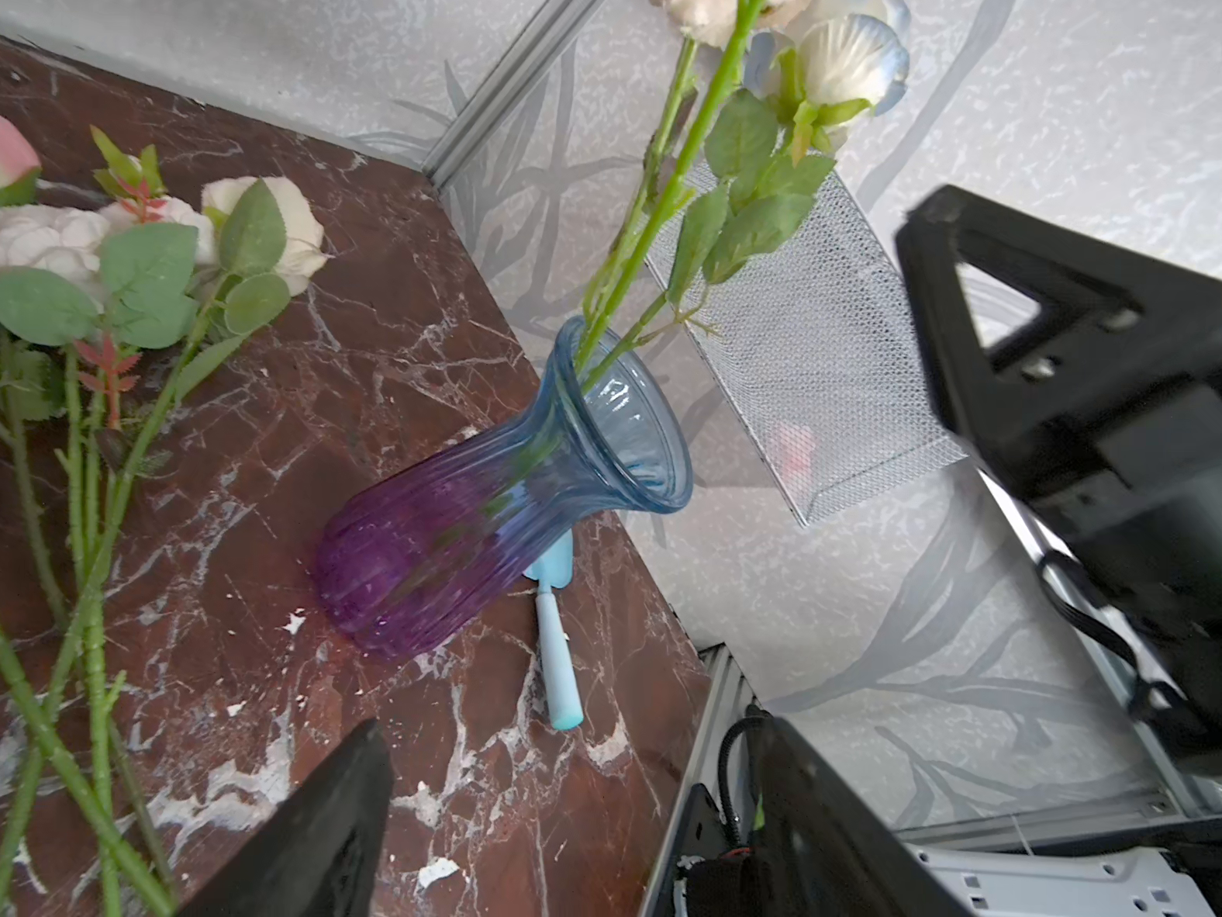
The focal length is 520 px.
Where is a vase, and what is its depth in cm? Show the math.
Location: (438, 537)
Opposite edges: (351, 638), (658, 387)
Apparent size = sqrt((658 - 351)^2 + (638 - 387)^2) = 397 px
Physical size ≈ 22.7 cm
Distance from the camera = focal length * physical size / apparent size = 520 * 22.7 / 397 = 29.7 cm
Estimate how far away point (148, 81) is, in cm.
41.9
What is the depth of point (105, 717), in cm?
21.8
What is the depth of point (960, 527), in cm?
56.7
